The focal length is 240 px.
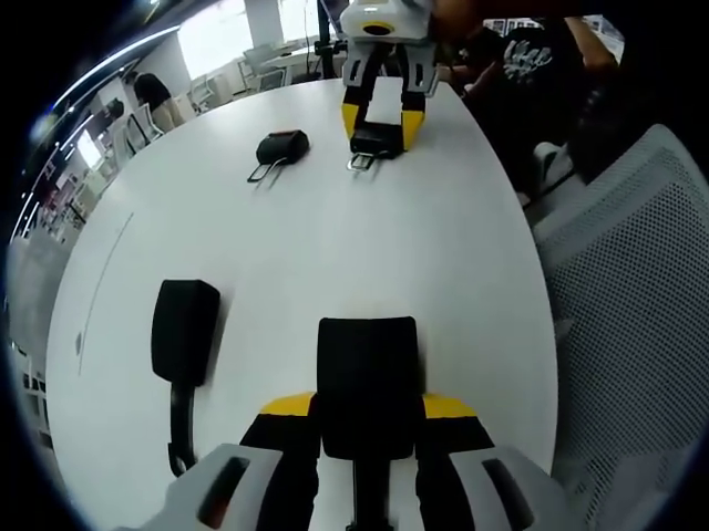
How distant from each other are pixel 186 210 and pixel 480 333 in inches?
12.21

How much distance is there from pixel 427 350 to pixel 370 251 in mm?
77

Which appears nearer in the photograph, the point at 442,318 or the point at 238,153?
the point at 442,318

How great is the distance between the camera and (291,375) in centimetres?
12.8

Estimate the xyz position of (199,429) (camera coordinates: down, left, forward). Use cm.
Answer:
(10.6, 11.6, 11.0)

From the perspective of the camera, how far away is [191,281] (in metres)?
0.130

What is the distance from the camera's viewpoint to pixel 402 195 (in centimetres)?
18.7

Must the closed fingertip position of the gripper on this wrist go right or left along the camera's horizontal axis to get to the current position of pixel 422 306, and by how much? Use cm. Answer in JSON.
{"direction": "right", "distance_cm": 3.3}

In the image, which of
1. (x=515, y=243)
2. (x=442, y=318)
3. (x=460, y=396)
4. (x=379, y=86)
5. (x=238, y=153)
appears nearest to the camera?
(x=460, y=396)

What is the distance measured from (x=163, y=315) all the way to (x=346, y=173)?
197 mm

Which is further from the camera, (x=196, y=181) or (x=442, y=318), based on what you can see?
(x=196, y=181)

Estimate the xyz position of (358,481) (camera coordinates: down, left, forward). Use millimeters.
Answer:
(101, 3, 85)

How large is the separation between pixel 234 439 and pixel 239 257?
5.40 inches

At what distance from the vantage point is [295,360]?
133mm

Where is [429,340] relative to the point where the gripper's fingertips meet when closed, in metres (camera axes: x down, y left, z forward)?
(-0.023, -0.036, 0.018)

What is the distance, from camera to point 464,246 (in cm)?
16.2

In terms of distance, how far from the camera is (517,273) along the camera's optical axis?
14.9cm

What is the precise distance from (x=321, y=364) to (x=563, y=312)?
0.625 feet

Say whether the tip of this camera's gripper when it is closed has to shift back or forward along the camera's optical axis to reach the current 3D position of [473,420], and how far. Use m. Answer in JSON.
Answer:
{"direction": "back", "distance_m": 0.046}

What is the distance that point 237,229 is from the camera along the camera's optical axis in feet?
0.601

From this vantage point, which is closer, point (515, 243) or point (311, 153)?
point (515, 243)

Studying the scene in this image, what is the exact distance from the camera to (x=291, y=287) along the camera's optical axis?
0.507 ft

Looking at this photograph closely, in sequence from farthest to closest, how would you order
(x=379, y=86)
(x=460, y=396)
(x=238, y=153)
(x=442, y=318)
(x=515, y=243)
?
(x=379, y=86) → (x=238, y=153) → (x=515, y=243) → (x=442, y=318) → (x=460, y=396)

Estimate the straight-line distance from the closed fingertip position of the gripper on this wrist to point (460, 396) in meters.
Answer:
0.054

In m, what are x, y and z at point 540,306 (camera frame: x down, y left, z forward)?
(0.020, -0.129, 0.136)

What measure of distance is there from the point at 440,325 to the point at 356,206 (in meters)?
0.113

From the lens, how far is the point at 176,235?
19.1cm
